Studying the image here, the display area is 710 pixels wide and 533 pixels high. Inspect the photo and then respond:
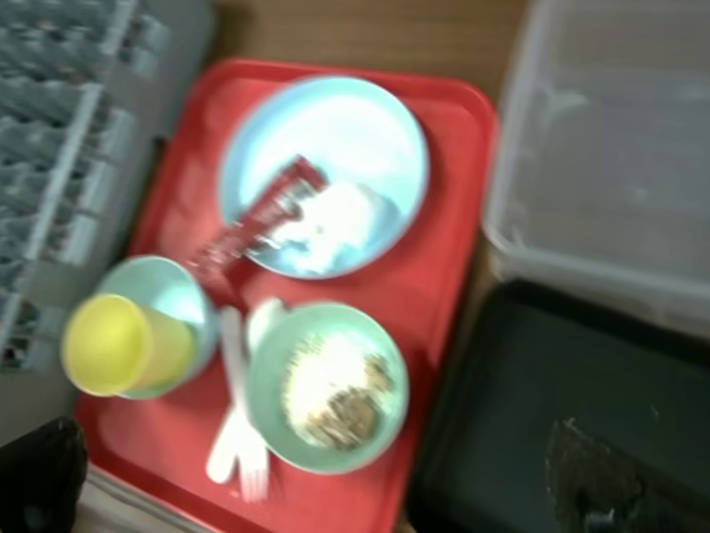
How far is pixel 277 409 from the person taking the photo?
1.228 ft

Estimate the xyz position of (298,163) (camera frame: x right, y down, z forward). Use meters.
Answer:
(-0.050, -0.089, 0.413)

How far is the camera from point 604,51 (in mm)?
363

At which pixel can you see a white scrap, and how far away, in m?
(342, 222), 0.413 m

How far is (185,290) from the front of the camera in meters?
0.412

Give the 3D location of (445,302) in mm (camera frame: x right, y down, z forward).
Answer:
(68, 28, 373)

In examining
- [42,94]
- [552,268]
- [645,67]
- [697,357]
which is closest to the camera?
[552,268]

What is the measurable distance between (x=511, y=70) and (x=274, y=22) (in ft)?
0.788

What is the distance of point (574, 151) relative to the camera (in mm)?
389

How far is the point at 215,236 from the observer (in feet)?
1.450

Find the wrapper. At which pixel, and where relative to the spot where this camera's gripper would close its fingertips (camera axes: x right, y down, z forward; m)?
(262,222), offset (-0.071, -0.072, 0.311)

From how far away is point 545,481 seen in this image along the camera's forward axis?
0.342m

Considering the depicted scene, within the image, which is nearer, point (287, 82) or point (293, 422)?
point (293, 422)

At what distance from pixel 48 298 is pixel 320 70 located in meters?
0.314

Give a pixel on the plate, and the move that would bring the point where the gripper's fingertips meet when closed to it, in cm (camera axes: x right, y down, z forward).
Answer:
(349, 125), offset (0.3, -16.1, 33.7)

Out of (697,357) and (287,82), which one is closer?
(697,357)

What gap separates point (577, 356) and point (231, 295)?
0.282 m

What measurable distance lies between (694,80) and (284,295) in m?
0.352

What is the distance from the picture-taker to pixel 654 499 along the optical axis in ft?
0.228

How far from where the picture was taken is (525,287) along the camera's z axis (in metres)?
0.355
